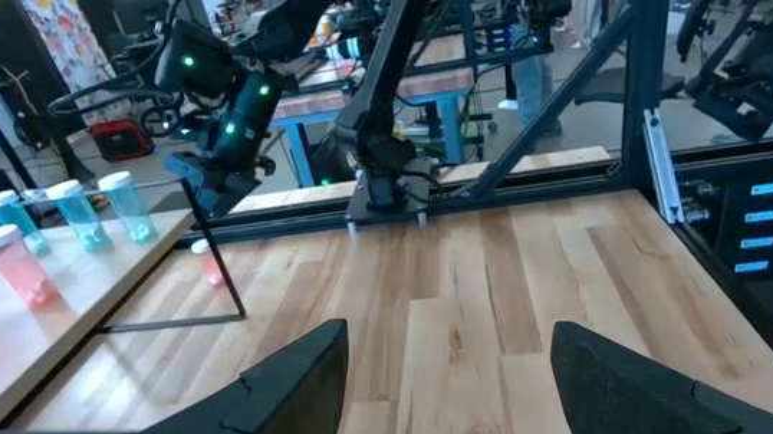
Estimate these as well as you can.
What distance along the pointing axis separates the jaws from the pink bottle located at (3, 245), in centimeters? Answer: 22.5 centimeters.
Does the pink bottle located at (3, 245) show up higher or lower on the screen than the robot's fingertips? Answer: Higher.
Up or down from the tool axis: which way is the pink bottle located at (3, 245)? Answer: Down.
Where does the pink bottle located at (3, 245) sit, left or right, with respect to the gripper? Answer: Left.
